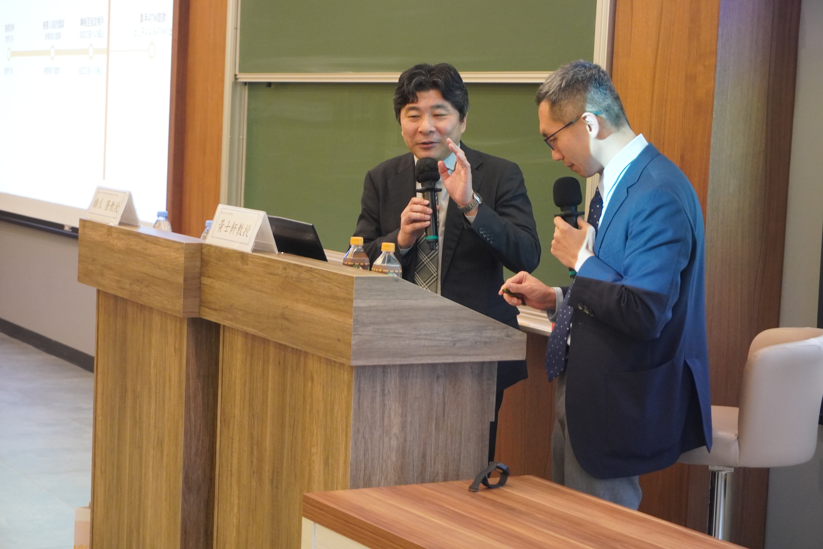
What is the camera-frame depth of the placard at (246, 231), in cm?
455.1
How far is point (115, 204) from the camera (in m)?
5.27
